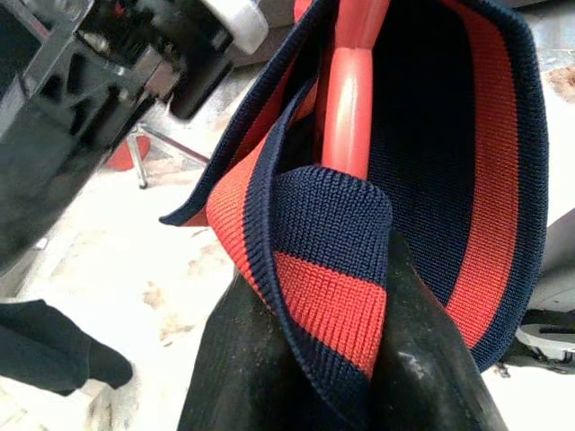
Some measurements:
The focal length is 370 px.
(1) From the camera's point of view, which is nearer: the spot at pixel x=30, y=223 or the red-and-navy striped collar at x=332, y=270?
Solution: The red-and-navy striped collar at x=332, y=270
(2) How far from the camera would you say the spot at pixel x=138, y=282 is?
Solution: About 1062 mm
(3) How far is the spot at pixel x=241, y=123 from where the picture was taken?
Solution: About 90 mm
(4) At what distance from the camera does the spot at pixel x=33, y=272 appear?
Solution: About 1223 mm
(5) the depth at the spot at pixel x=464, y=357?
Solution: About 55 mm
(6) Would the spot at pixel x=137, y=299 be more than 600 mm from the camera in this shot? (yes/no)
Solution: Yes
(7) What's the distance from my viewpoint to the spot at pixel x=457, y=190?
Solution: About 100 mm
